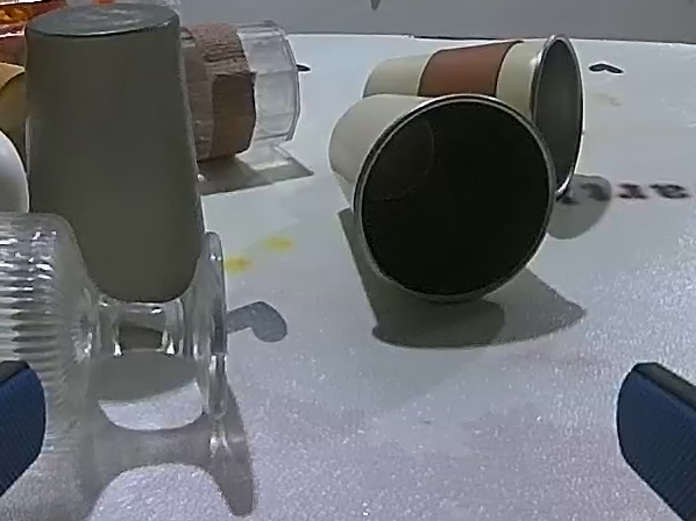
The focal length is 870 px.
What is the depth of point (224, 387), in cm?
29.1
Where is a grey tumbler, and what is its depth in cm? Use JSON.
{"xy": [109, 113], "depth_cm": 30.9}
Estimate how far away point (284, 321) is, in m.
0.333
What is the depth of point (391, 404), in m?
0.285
